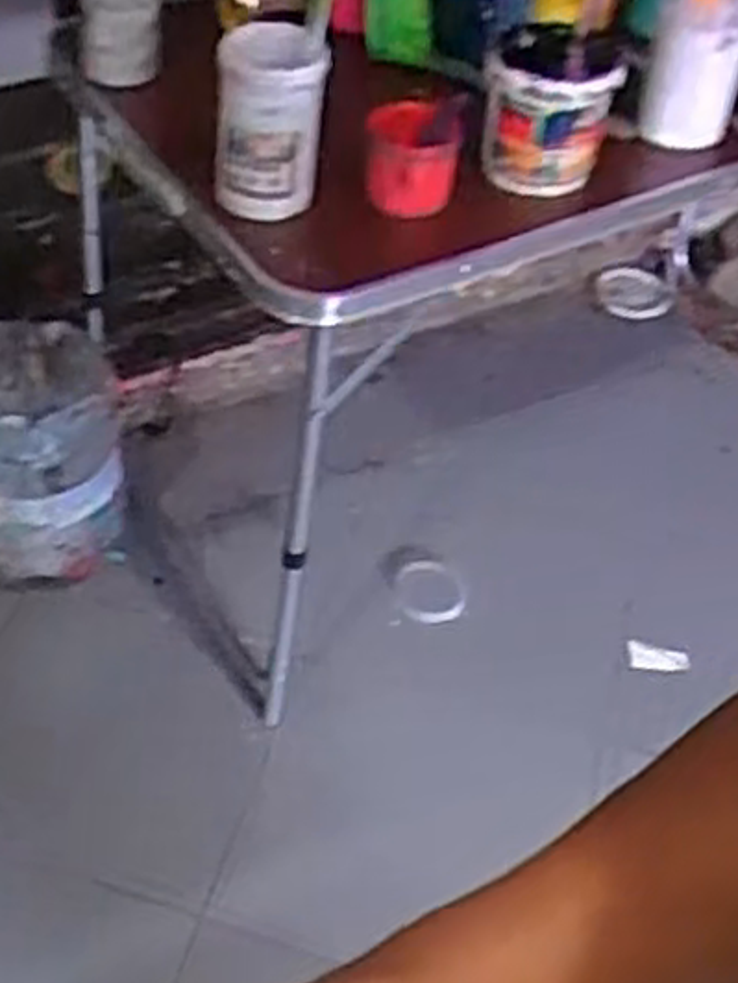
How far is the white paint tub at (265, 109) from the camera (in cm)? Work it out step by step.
Edge pixels: (273, 20), (270, 223)
True size ≈ 19.0 cm
Size in pixels = √((273 − 270)² + (223 − 20)²) = 203 px
Focal length ≈ 1330 px
Distance from the camera = focal length × true size / size in pixels = 1330 × 19.0 / 203 = 124.5 cm
